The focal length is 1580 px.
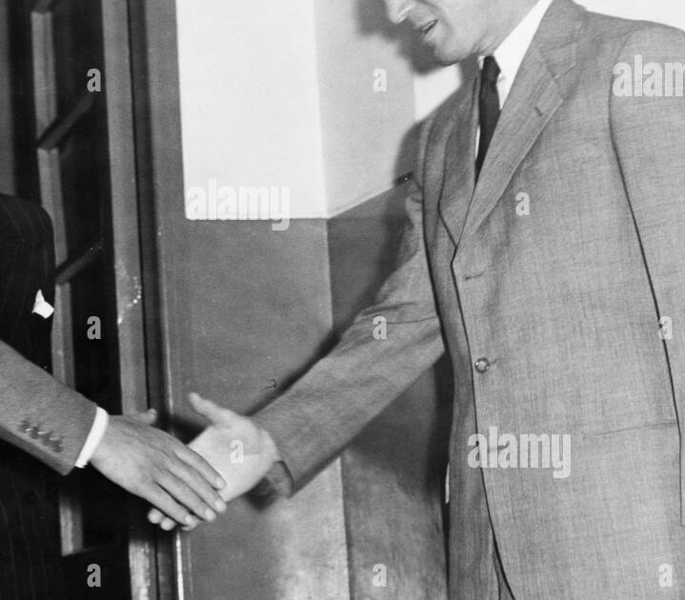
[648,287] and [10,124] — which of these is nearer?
[648,287]

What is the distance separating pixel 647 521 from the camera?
223cm

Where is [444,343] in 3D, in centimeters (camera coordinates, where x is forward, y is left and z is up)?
(287, -18, -8)

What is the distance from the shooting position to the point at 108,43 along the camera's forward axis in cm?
374

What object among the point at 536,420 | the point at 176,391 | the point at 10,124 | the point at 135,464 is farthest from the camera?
the point at 10,124

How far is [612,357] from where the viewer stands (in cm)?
229

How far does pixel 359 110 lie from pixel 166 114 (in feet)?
1.54

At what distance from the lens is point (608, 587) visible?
2241mm

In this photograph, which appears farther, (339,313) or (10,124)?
(10,124)

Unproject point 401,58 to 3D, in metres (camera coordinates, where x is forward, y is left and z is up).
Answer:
(3.35, -0.13, 0.51)

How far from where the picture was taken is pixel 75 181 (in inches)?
160

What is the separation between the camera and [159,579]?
3.62m

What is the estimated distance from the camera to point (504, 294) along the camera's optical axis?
2.37 m

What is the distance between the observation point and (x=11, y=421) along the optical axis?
2.58m

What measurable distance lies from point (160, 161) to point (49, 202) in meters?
0.65

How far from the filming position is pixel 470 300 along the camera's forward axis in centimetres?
241

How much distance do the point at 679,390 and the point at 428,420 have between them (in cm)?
113

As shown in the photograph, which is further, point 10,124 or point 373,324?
point 10,124

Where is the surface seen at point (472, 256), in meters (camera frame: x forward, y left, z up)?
(2.42, -0.20, 0.07)

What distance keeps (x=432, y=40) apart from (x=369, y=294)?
93cm

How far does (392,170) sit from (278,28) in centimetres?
58

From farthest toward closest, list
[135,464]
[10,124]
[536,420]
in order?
1. [10,124]
2. [135,464]
3. [536,420]

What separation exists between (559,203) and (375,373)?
25.5 inches
